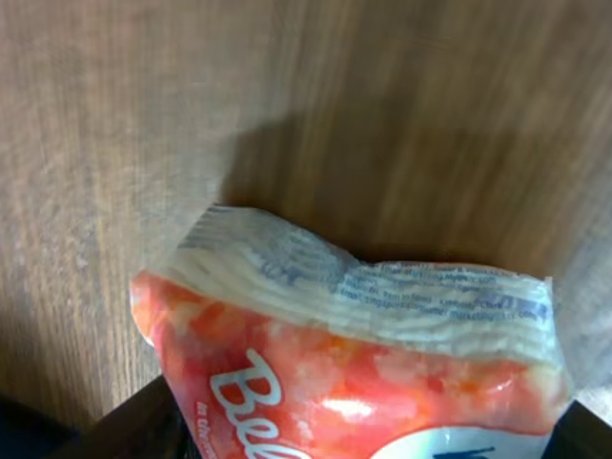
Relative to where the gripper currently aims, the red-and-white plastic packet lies 0.2 cm left and 2.3 cm up.
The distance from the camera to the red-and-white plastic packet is 6.6 cm.
